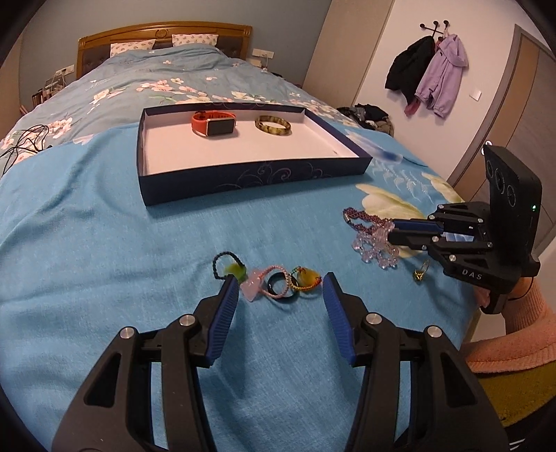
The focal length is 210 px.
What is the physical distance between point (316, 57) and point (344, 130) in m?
2.425

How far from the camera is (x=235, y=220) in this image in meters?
0.179

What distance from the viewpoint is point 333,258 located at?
17.9 cm

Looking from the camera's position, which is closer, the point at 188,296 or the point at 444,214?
the point at 188,296

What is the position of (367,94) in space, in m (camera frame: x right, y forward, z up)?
(0.823, 1.635, 1.222)

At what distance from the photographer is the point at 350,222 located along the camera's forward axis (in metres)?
0.218

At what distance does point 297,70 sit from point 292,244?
2.775 m

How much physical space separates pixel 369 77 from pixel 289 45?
1.052 metres

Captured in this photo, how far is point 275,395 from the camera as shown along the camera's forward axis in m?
0.094

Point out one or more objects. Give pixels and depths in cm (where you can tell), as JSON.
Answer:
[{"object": "shallow dark-blue tray", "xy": [243, 176], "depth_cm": 19.6}, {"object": "orange watch", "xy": [213, 123], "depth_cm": 25.2}, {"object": "greenish-gold bangle", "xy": [272, 125]}]

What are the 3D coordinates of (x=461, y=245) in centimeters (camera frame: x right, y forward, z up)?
(16.1, 13.9, -1.9)

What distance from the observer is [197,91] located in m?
0.663

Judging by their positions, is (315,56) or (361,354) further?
(315,56)

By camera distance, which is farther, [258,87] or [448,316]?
[258,87]

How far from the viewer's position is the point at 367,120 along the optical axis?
150.2 centimetres

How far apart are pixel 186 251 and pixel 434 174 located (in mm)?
585

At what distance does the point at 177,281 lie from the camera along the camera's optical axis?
12.8 cm

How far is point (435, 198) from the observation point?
0.336m
